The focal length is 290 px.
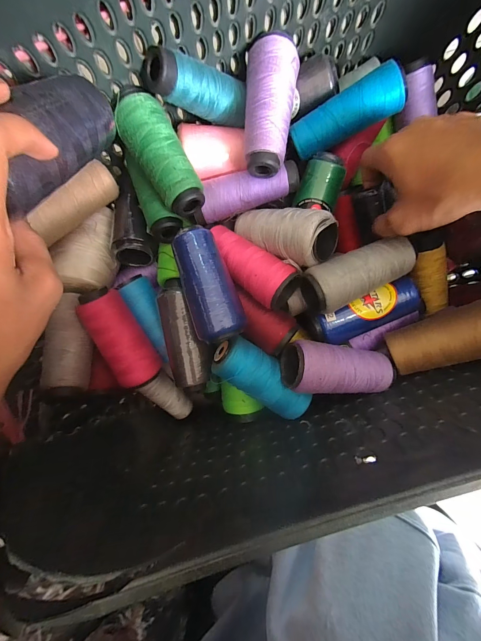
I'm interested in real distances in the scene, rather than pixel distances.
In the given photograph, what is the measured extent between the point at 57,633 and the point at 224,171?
0.657 m

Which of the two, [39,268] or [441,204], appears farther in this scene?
[441,204]

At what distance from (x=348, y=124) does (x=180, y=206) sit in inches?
7.64

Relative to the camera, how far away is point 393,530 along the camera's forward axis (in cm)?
23.9

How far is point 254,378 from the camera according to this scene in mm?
300

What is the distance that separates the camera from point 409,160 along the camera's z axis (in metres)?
0.222

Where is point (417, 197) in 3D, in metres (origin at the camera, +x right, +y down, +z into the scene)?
(0.136, -0.094, 0.223)

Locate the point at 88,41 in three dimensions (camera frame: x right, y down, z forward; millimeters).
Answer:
(-115, -212, 221)

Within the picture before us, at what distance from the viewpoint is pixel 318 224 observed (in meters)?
0.265

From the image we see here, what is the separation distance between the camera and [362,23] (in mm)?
297

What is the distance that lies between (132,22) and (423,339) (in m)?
0.370

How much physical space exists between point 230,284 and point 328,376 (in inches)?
5.10

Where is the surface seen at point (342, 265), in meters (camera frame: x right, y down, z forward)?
(0.096, -0.052, 0.275)

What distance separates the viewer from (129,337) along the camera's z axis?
1.016 ft

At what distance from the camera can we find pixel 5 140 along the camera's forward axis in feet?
0.405

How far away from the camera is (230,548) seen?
0.581 ft

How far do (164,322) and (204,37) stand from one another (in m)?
0.265

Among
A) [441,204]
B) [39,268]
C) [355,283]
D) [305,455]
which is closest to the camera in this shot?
[39,268]

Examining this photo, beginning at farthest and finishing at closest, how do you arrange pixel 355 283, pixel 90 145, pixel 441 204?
pixel 355 283
pixel 441 204
pixel 90 145

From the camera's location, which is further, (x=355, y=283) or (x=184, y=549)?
(x=355, y=283)

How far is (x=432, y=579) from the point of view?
0.642 feet

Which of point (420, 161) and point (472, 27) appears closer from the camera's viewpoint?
point (420, 161)

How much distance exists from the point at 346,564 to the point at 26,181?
32.6cm
